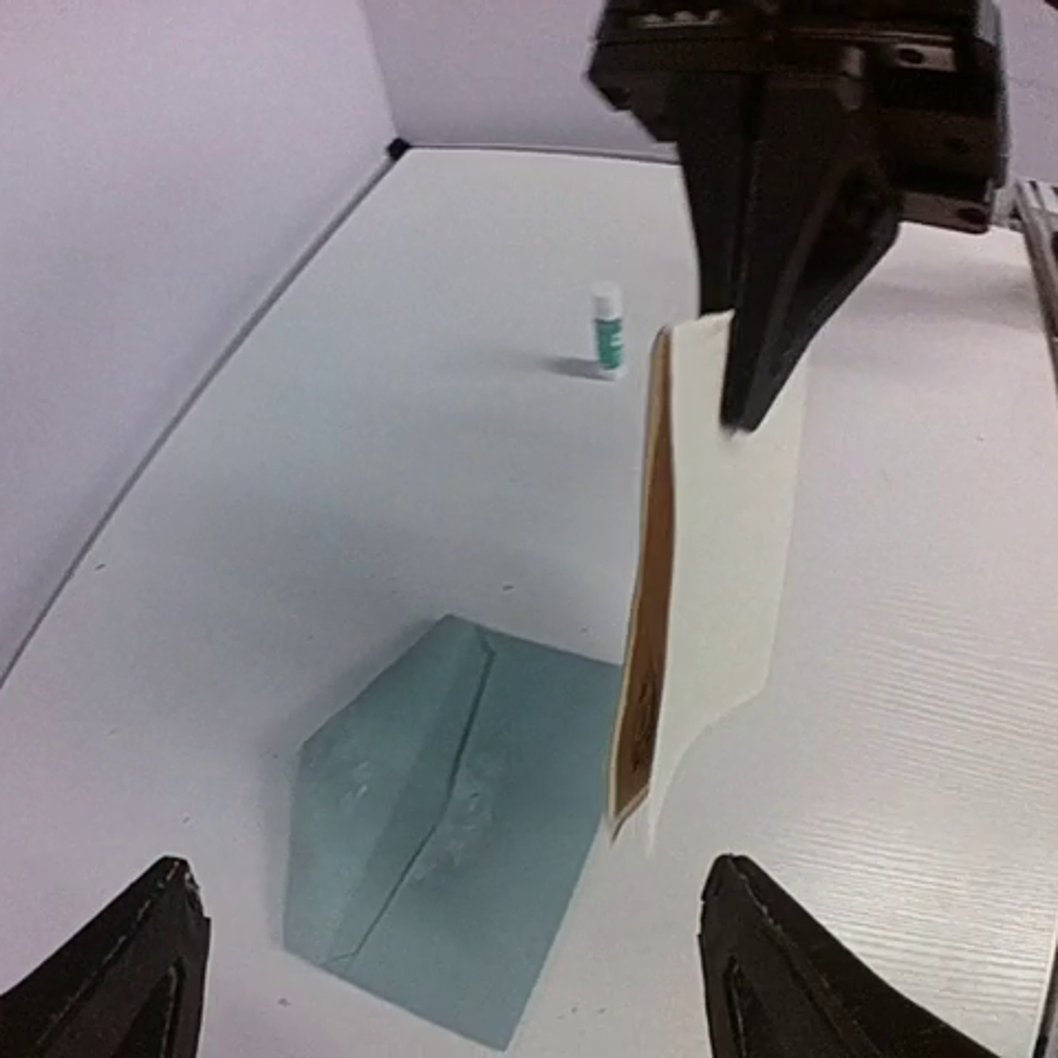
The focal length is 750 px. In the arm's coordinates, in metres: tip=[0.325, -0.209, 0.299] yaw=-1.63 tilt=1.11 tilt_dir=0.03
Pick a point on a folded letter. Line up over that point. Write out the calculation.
Folded letter: at (710, 571)
Spot straight below the gripper: (571, 982)
Error right in the image ≈ 0.051 m
Error up in the image ≈ 0.080 m
Image right, in the arm's axes = (cos(yaw), sin(yaw)) = (cos(-1.63), sin(-1.63)) = (-0.059, -0.998)
Image up, in the arm's axes = (-sin(yaw), cos(yaw)) = (0.998, -0.059)
Move = error right * image right + error up * image up = 0.051 * (-0.059, -0.998) + 0.080 * (0.998, -0.059) = (0.077, -0.056) m
Goal = tip + move = (0.325, -0.209) + (0.077, -0.056) = (0.402, -0.265) m
Length of the move = sqrt(0.077^2 + (-0.056)^2) = 0.095 m
Lined up already (within 0.02 m)? 0.095 >= 0.02, so no
